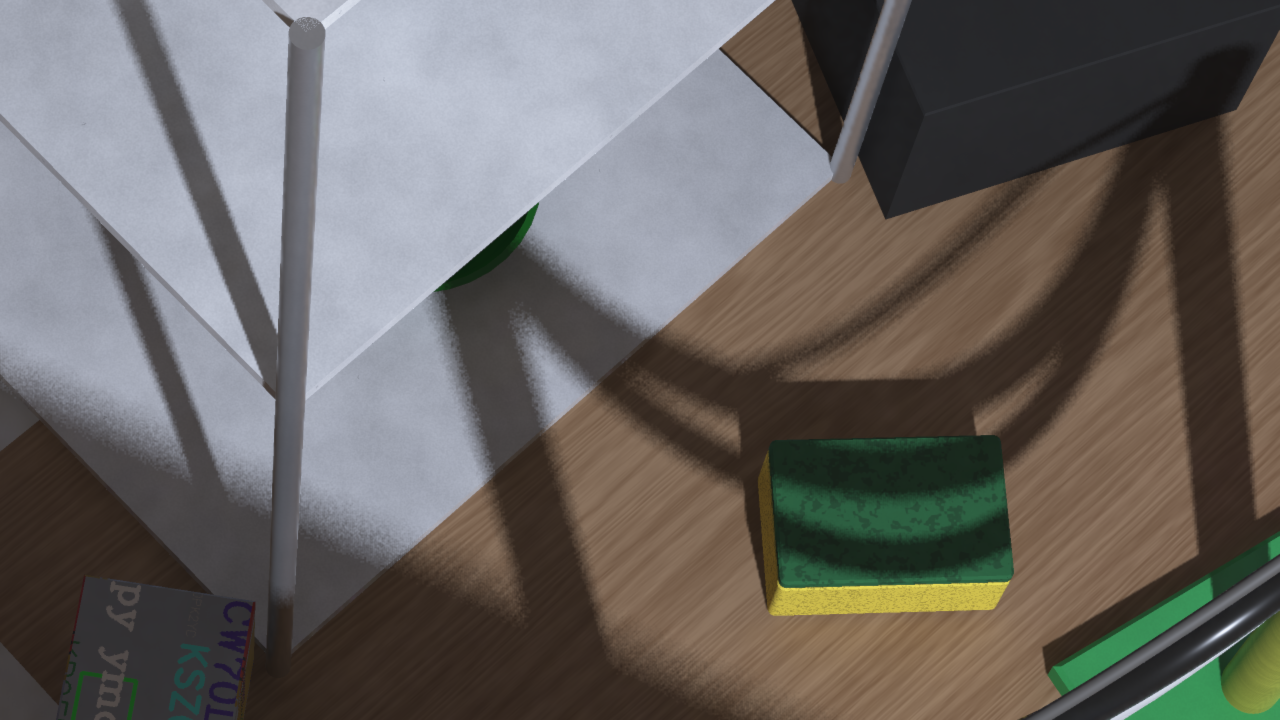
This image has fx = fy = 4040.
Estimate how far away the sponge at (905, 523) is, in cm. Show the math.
True size ≈ 9.3 cm
Edges: (761, 528), (1008, 521)
Size in the image = √((1008 - 761)² + (528 - 521)²) = 247 px
Depth = focal length · true size / size in the image = 4040 · 9.3 / 247 = 152.1 cm
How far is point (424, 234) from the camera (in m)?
1.298
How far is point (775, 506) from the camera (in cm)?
152.1
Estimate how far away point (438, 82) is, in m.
1.319
